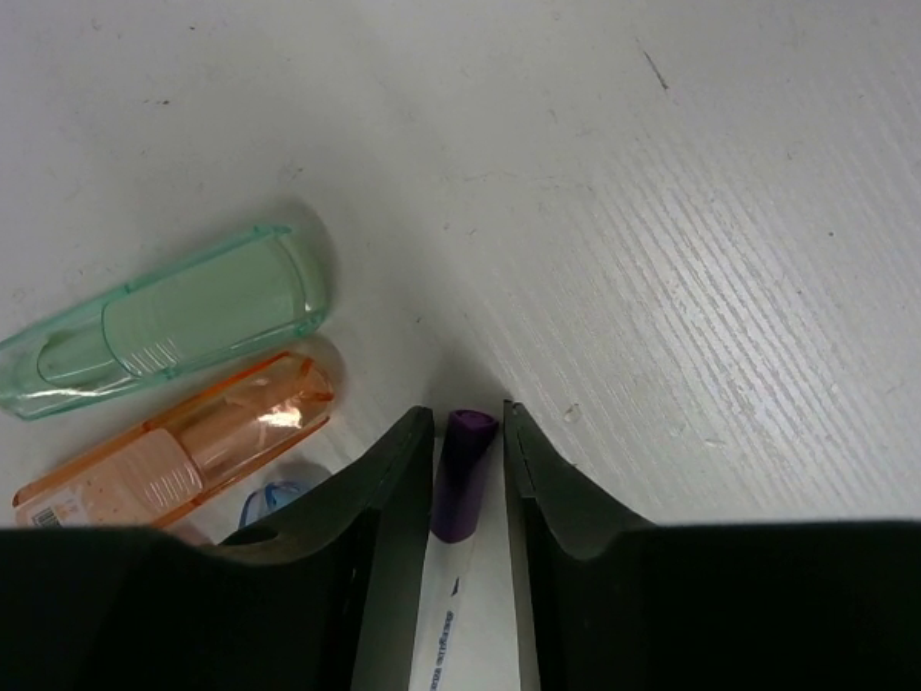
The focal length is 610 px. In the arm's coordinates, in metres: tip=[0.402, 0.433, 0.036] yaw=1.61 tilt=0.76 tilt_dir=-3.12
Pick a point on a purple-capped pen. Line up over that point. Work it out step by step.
Purple-capped pen: at (472, 430)
Spot straight below the gripper: (468, 417)
Offset right in the image ≈ 0.001 m
Offset up in the image ≈ -0.002 m
Image right, in the arm's axes = (cos(yaw), sin(yaw)) = (cos(1.61), sin(1.61)) = (-0.039, 0.999)
Image up, in the arm's axes = (-sin(yaw), cos(yaw)) = (-0.999, -0.039)
Move = offset right * image right + offset up * image up = 0.001 * (-0.039, 0.999) + (-0.002) * (-0.999, -0.039) = (0.002, 0.001) m
Goal = tip + move = (0.402, 0.433) + (0.002, 0.001) = (0.404, 0.434) m
Length of the move = sqrt(0.002^2 + 0.001^2) = 0.002 m
Lined up before moving (within 0.02 m)? 0.002 < 0.02, so yes
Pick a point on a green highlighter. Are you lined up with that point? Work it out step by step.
Green highlighter: at (249, 295)
Spot straight below the gripper: (468, 417)
Offset right in the image ≈ -0.047 m
Offset up in the image ≈ 0.032 m
Image right, in the arm's axes = (cos(yaw), sin(yaw)) = (cos(1.61), sin(1.61)) = (-0.039, 0.999)
Image up, in the arm's axes = (-sin(yaw), cos(yaw)) = (-0.999, -0.039)
Move = offset right * image right + offset up * image up = -0.047 * (-0.039, 0.999) + 0.032 * (-0.999, -0.039) = (-0.030, -0.048) m
Goal = tip + move = (0.402, 0.433) + (-0.030, -0.048) = (0.372, 0.385) m
Length of the move = sqrt((-0.030)^2 + (-0.048)^2) = 0.057 m
Lined up (within 0.02 m)? 0.057 >= 0.02, so no
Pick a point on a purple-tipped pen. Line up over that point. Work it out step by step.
Purple-tipped pen: at (461, 479)
Spot straight below the gripper: (468, 417)
Offset right in the image ≈ -0.002 m
Offset up in the image ≈ -0.013 m
Image right, in the arm's axes = (cos(yaw), sin(yaw)) = (cos(1.61), sin(1.61)) = (-0.039, 0.999)
Image up, in the arm's axes = (-sin(yaw), cos(yaw)) = (-0.999, -0.039)
Move = offset right * image right + offset up * image up = -0.002 * (-0.039, 0.999) + (-0.013) * (-0.999, -0.039) = (0.013, -0.001) m
Goal = tip + move = (0.402, 0.433) + (0.013, -0.001) = (0.415, 0.432) m
Length of the move = sqrt(0.013^2 + (-0.001)^2) = 0.013 m
Lined up before moving (within 0.02 m)? 0.013 < 0.02, so yes
